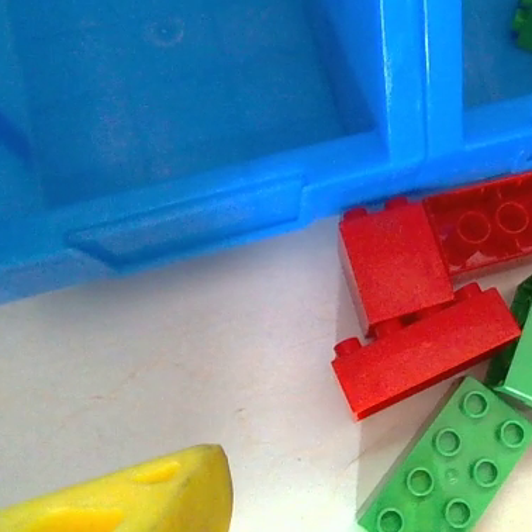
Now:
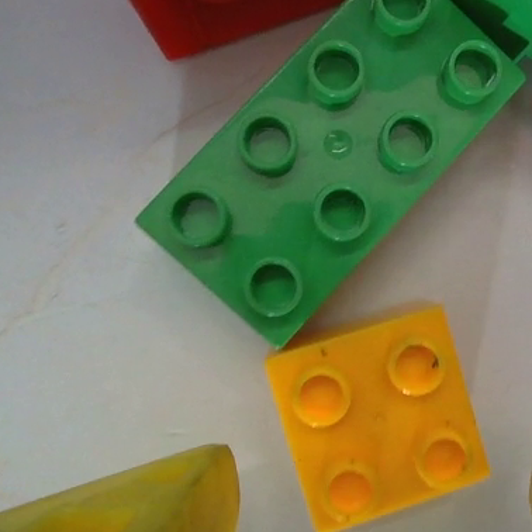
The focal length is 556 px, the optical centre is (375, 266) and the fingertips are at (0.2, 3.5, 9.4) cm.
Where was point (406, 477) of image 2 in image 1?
out of view
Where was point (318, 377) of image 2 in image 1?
out of view
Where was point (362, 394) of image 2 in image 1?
out of view
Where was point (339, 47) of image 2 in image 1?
[449, 430]
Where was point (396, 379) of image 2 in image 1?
out of view
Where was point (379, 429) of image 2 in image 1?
out of view
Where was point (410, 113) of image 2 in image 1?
[486, 458]
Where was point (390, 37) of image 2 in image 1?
[471, 420]
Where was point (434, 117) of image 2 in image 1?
[496, 457]
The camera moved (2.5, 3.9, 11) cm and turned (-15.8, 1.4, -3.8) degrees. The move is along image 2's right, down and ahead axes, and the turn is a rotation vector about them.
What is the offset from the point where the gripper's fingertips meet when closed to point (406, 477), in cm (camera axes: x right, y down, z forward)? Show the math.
Same point in image 1: out of view, so can't triangulate
Estimated depth ~ 9.1 cm
Right of the camera = (x - centre x) * depth / focal length = (406 - 375) * 9.1 / 556 = 0.5 cm
Down from the camera = (y - centre y) * depth / focal length = (477 - 266) * 9.1 / 556 = 3.5 cm
From the fingertips = (right, down, depth) - fingertips = (0.5, 3.5, 9.1) - (0.2, 3.5, 9.4) = (0.3, 0.0, -0.3) cm
Is that point where the fingertips would close? yes
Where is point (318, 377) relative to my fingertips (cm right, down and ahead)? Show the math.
Same point in image 1: out of view, so can't triangulate
Estimated depth ~ 8.9 cm
Right of the camera = (x - centre x) * depth / focal length = (318 - 375) * 8.9 / 556 = -0.9 cm
Down from the camera = (y - centre y) * depth / focal length = (377 - 266) * 8.9 / 556 = 1.8 cm
From the fingertips = (right, down, depth) - fingertips = (-0.9, 1.8, 8.9) - (0.2, 3.5, 9.4) = (-1.1, -1.7, -0.5) cm
Is that point where the fingertips would close? maybe
